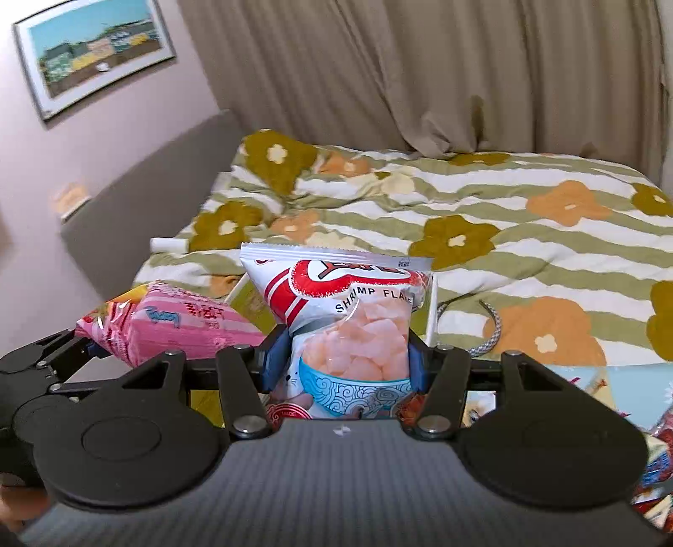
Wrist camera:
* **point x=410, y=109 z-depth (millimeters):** 1118
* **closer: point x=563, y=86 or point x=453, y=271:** point x=453, y=271
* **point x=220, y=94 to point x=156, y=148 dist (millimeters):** 493
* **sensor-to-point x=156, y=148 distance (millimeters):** 1169
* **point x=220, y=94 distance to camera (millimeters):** 1415
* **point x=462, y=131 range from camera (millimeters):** 1119
